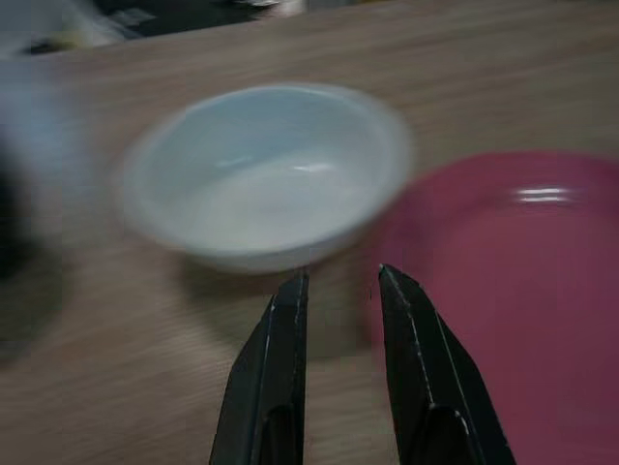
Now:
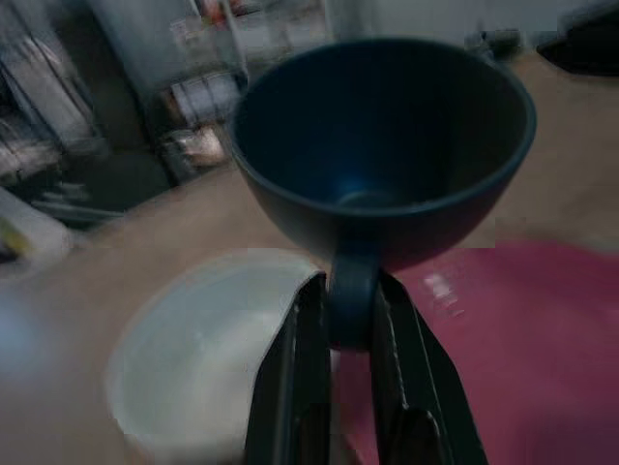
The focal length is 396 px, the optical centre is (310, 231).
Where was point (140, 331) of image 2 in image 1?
[187, 121]
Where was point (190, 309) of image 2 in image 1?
[242, 121]
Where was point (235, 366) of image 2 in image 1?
[274, 193]
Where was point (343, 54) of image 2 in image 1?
out of view
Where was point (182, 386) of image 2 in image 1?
[215, 192]
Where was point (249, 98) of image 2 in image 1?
moved
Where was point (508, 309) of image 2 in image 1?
[597, 234]
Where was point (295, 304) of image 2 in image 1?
on the gripper
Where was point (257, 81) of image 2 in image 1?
moved
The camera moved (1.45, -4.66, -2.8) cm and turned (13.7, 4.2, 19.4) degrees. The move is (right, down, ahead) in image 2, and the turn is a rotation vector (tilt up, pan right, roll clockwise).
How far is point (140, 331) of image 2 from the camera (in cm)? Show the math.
In image 1: (187, 121)
Lens distortion: small
Corrected for the turn = (187, 121) rotated by (-13.7, -4.2, -19.4) degrees = (144, 267)
Parallax in y = 267 - 331 = -64 px
Pixels from centre = 267 - 231 = 36 px
Depth = (focal length * move down - pixels from centre * move ahead) / parallax = (396 * (-4.66) - 36 * (-2.8)) / (-64) = (-1845.36 - (-100.8)) / (-64) = -1744.56 / (-64) = 27.3 cm
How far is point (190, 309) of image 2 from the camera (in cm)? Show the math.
In image 1: (242, 121)
Lens distortion: small
Corrected for the turn = (242, 121) rotated by (-13.7, -4.2, -19.4) degrees = (198, 249)
Parallax in y = 249 - 309 = -60 px
Pixels from centre = 249 - 231 = 18 px
Depth = (focal length * move down - pixels from centre * move ahead) / parallax = (396 * (-4.66) - 18 * (-2.8)) / (-60) = (-1845.36 - (-50.4)) / (-60) = -1794.96 / (-60) = 29.9 cm
